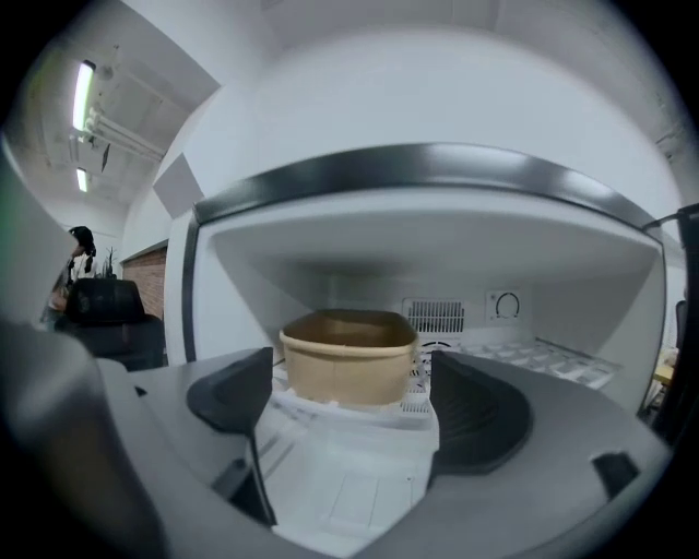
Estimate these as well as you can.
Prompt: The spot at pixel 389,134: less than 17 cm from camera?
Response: No.

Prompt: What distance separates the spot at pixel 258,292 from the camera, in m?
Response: The camera is 0.128 m from the spot at pixel 258,292.

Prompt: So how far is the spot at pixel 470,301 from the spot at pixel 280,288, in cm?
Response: It's about 25.6 cm.

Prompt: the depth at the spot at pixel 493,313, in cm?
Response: Maybe 20.1 cm.

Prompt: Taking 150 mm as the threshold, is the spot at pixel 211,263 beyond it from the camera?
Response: No.

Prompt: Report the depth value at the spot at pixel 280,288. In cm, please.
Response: Around 15.2 cm.

